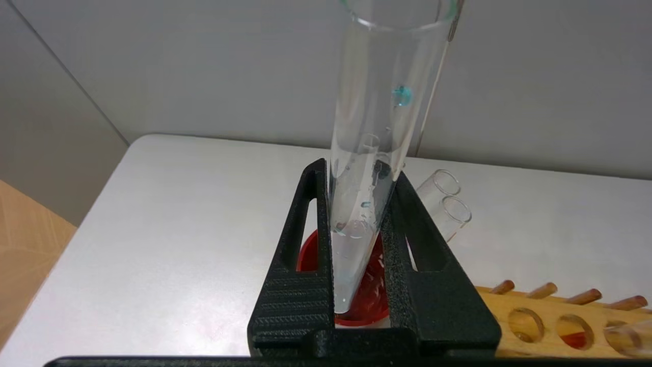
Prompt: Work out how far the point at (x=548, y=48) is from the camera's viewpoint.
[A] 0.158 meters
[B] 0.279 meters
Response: B

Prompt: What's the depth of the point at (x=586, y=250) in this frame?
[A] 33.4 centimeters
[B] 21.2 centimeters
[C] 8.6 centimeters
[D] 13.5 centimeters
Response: A

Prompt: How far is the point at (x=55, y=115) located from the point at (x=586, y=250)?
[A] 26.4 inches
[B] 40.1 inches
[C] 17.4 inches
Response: A

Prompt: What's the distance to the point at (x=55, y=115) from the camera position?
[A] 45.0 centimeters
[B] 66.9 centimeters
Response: A

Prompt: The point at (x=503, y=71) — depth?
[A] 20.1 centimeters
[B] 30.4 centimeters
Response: B

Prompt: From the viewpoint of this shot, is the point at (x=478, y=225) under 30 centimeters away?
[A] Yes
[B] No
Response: B

